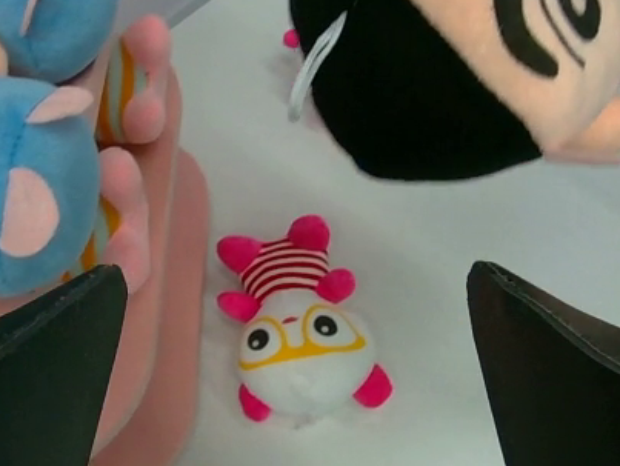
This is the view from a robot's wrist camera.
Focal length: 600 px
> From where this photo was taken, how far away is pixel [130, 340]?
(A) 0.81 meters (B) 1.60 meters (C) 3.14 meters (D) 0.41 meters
(D)
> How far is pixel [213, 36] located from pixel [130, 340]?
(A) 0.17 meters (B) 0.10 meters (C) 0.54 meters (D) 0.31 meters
(C)
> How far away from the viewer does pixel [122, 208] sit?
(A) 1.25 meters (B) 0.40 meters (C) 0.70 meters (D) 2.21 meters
(B)
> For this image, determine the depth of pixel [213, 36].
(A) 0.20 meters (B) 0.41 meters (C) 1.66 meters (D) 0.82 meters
(D)
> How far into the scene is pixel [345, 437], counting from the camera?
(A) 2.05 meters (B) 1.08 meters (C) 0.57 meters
(C)
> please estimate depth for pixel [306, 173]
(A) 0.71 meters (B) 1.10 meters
(A)
